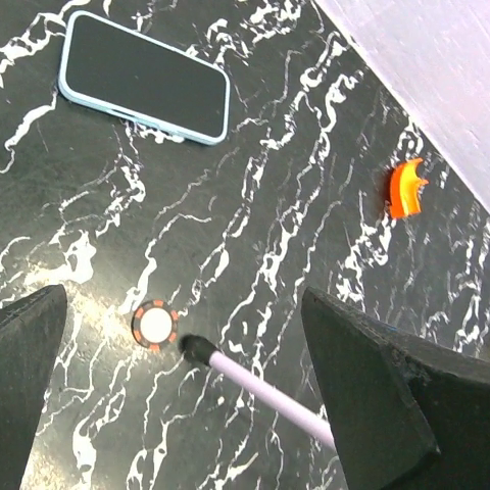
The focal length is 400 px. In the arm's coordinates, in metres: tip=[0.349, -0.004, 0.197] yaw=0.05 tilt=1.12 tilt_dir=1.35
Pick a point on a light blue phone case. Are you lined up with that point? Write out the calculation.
Light blue phone case: pixel (84, 99)
Spot straight below the gripper: (69, 307)
Error right in the image ≈ -0.003 m
Error up in the image ≈ 0.160 m
Image right, in the arm's axes = (cos(yaw), sin(yaw)) = (cos(0.05), sin(0.05)) = (0.999, 0.050)
Image up, in the arm's axes = (-sin(yaw), cos(yaw)) = (-0.050, 0.999)
Move = error right · image right + error up · image up = -0.003 · (0.999, 0.050) + 0.160 · (-0.050, 0.999) = (-0.011, 0.160) m
Target = tip + move = (0.349, -0.004) + (-0.011, 0.160) = (0.338, 0.156) m
Length of the move = √((-0.011)² + 0.160²) = 0.160 m
Lined up (within 0.02 m)? 0.160 ≥ 0.02, so no
